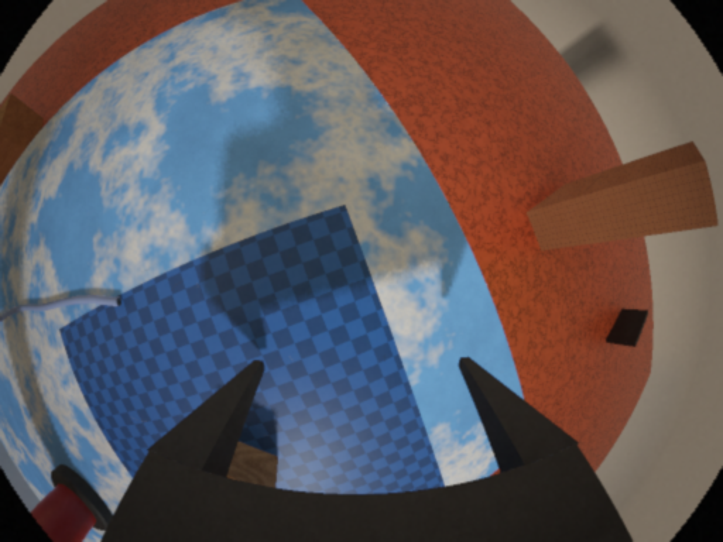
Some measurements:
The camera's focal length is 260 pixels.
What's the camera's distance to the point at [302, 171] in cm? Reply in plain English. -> Estimated at 14.8 centimetres.
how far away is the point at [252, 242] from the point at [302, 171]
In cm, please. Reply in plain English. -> About 5.4 centimetres apart.
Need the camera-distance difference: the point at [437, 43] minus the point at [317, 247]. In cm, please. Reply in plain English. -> It's 117.1 centimetres deeper.
